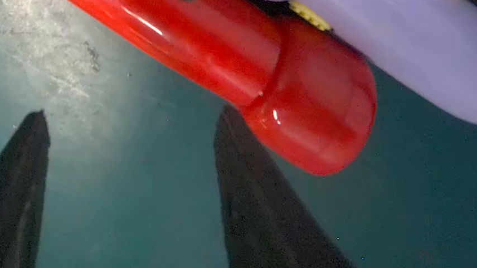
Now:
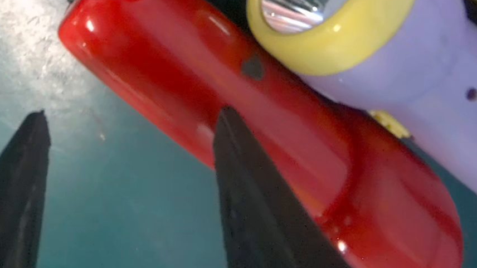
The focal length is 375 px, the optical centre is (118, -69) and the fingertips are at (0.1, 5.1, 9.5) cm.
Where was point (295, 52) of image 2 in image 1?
out of view
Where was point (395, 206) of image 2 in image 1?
[318, 77]
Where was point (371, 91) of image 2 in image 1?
out of view
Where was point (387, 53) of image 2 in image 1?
out of view
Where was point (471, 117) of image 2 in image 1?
out of view
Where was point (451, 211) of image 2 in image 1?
[364, 82]
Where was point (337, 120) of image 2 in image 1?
[270, 20]
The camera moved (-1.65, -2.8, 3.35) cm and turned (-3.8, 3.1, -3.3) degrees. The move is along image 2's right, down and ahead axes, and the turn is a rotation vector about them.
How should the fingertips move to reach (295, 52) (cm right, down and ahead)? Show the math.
Same point in image 1: out of view, so can't triangulate
Depth by eye ~ 9.4 cm
Right of the camera ~ 4.4 cm
Down from the camera ~ 2.8 cm
From the fingertips = (right, down, depth) - fingertips = (4.4, 2.8, 9.4) - (0.1, 5.1, 9.5) = (4.3, -2.3, -0.1) cm
Between the fingers? no
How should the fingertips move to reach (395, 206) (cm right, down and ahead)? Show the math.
Same point in image 1: (318, 77)
Lens distortion: small
With the camera's turn undone = (318, 77) rotated by (3.8, -3.1, 3.3) degrees = (281, 56)
Disparity in y = 56 - 206 = -150 px
Pixels from centre = 56 - (-69) = 125 px
Depth = (focal length * move down - pixels from centre * move ahead) / disparity = (375 * (-2.8) - 125 * 3.35) / (-150) = (-1050 - 418.75) / (-150) = -1468.75 / (-150) = 9.8 cm
Right of the camera ~ 7.3 cm
Down from the camera ~ 6.7 cm
From the fingertips = (right, down, depth) - fingertips = (7.3, 6.7, 9.8) - (0.1, 5.1, 9.5) = (7.2, 1.6, 0.3) cm
Between the fingers? no
